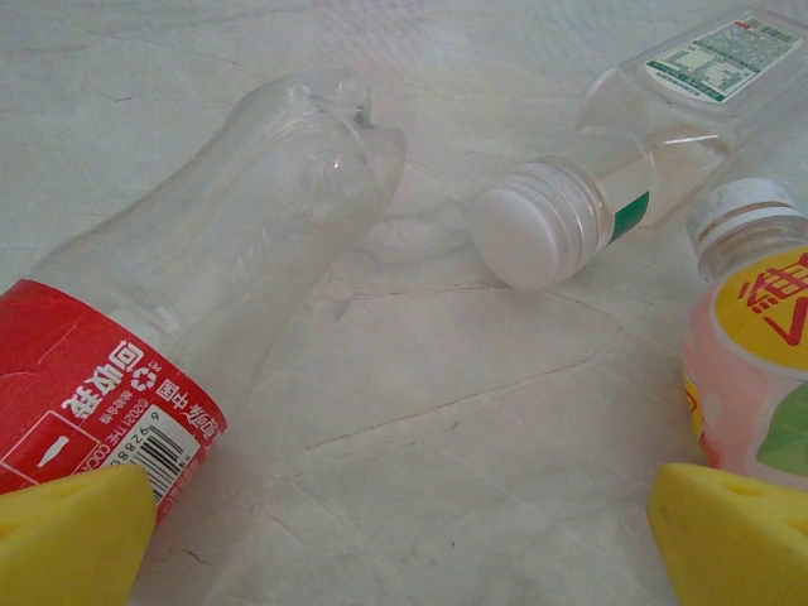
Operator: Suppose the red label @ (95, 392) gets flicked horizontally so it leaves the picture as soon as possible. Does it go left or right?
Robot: left
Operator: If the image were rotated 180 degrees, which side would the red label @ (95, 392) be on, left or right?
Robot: right
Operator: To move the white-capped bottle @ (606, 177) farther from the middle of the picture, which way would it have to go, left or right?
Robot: right
